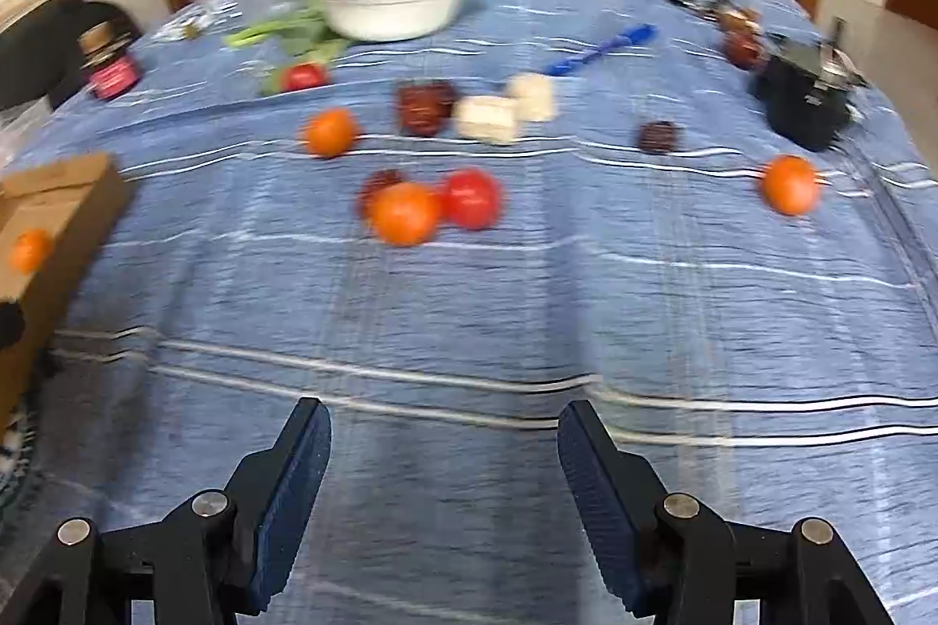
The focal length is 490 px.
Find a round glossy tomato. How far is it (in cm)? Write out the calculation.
Pixel: (473, 196)
Edge pixels: (472, 168), (472, 228)
Span in the image = 228 - 168 = 60 px
True span ~ 2.8 cm
Distance from the camera = focal length * true span / span in the image = 490 * 2.8 / 60 = 22.9 cm
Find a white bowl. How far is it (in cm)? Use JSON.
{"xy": [411, 5], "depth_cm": 34.3}
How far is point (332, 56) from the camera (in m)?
0.381
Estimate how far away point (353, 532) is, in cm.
15.4
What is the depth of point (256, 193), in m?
0.279
